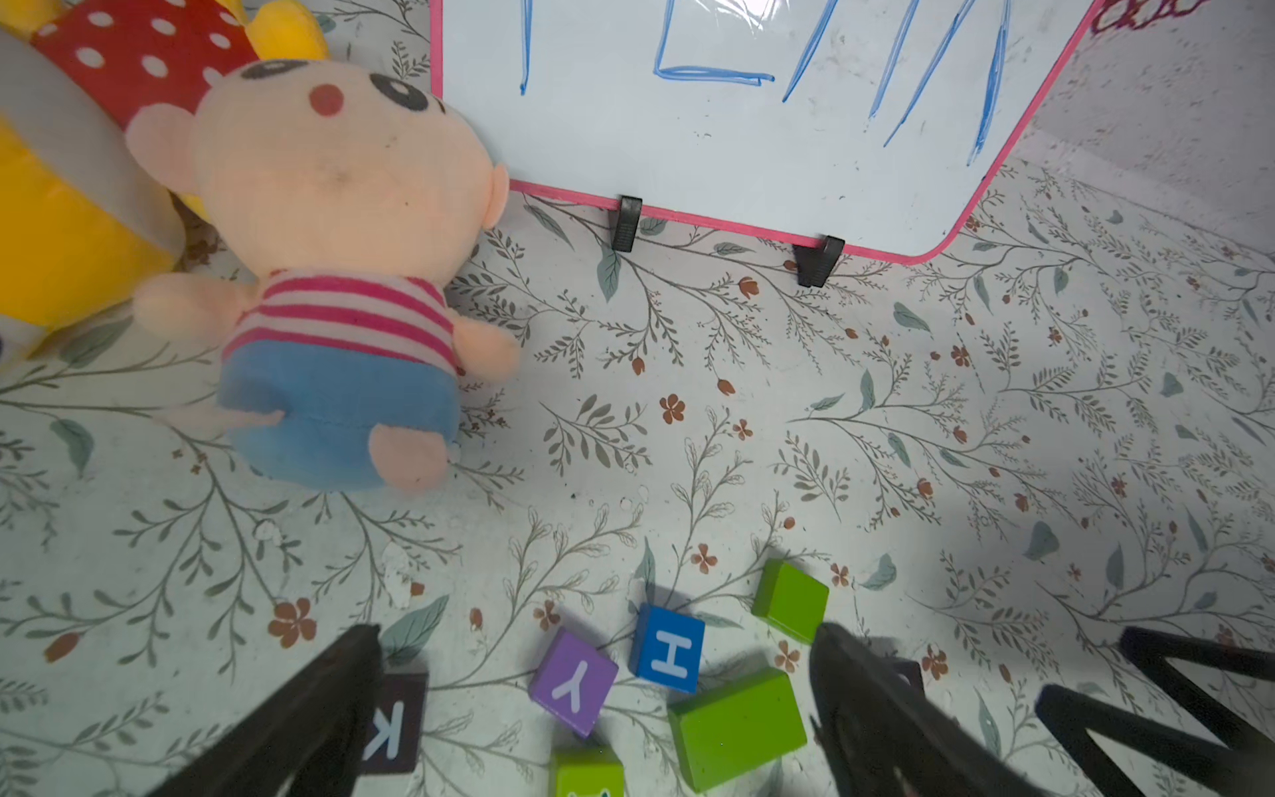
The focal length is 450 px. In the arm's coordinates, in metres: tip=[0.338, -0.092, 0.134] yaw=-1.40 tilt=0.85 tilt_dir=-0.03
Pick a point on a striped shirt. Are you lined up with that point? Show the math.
Striped shirt: at (331, 283)
Where the gripper would land if it went straight down: (549, 606)
Gap right in the image ≈ -0.093 m
Gap up in the image ≈ 0.109 m
Image right, in the arm's axes = (cos(yaw), sin(yaw)) = (cos(-1.40), sin(-1.40)) = (0.170, -0.985)
Image up, in the arm's axes = (-sin(yaw), cos(yaw)) = (0.985, 0.170)
Move = gap right · image right + gap up · image up = -0.093 · (0.170, -0.985) + 0.109 · (0.985, 0.170) = (0.092, 0.110) m
Goal = tip + move = (0.338, -0.092) + (0.092, 0.110) = (0.430, 0.018) m
Length of the move = √(0.092² + 0.110²) = 0.143 m
Lined up (within 0.02 m)? 0.143 ≥ 0.02, so no
